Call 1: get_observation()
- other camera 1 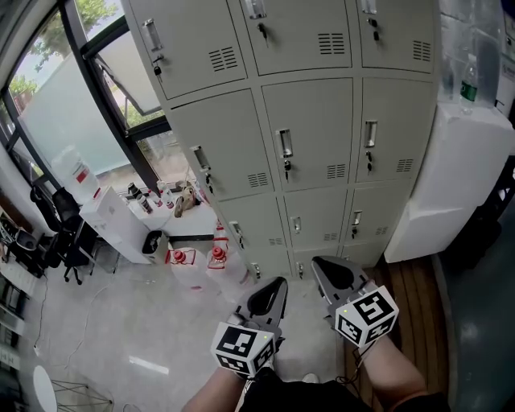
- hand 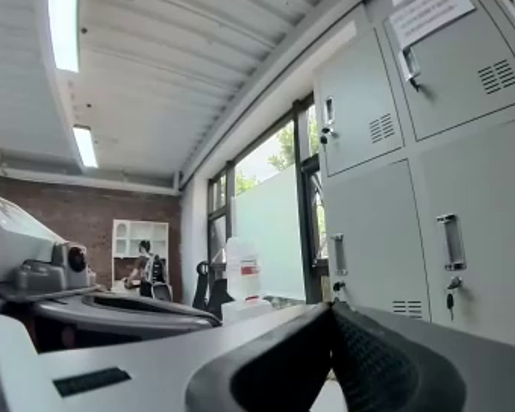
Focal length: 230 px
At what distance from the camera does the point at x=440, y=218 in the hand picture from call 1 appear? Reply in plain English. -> It's about 13.6 inches away.
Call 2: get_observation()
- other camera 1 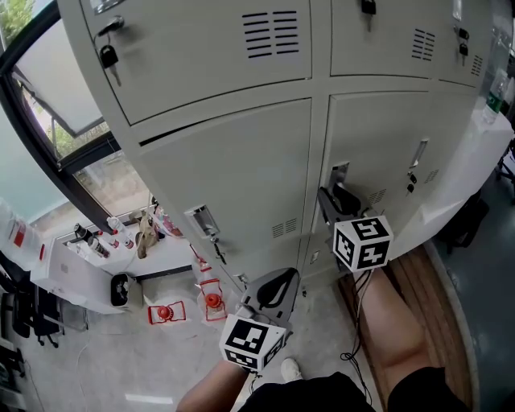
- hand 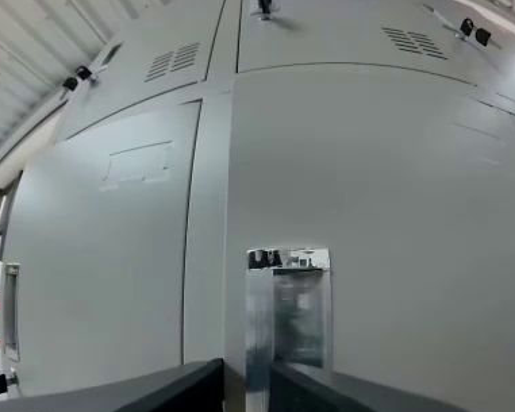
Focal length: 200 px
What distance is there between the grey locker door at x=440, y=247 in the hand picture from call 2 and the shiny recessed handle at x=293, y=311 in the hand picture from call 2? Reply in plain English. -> Looks like 3.7 inches.
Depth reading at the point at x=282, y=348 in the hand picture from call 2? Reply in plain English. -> Roughly 3.7 inches from the viewpoint.
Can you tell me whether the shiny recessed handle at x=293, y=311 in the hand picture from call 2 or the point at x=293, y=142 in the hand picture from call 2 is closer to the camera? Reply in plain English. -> It looks like the shiny recessed handle at x=293, y=311 in the hand picture from call 2 is nearer.
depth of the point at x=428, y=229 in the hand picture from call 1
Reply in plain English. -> Roughly 14.5 inches.
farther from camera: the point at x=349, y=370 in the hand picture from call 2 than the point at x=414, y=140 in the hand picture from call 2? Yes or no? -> No.
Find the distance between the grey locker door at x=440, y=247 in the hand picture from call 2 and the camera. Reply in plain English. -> It's roughly 3.8 inches from the lens.
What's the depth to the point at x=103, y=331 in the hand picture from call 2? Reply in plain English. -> 4.2 inches.
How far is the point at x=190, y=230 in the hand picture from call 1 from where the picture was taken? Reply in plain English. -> It's 163.6 inches away.
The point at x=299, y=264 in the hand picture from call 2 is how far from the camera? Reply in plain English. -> That's 4.5 inches.
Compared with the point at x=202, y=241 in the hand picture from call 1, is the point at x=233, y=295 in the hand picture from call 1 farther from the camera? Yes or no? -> No.
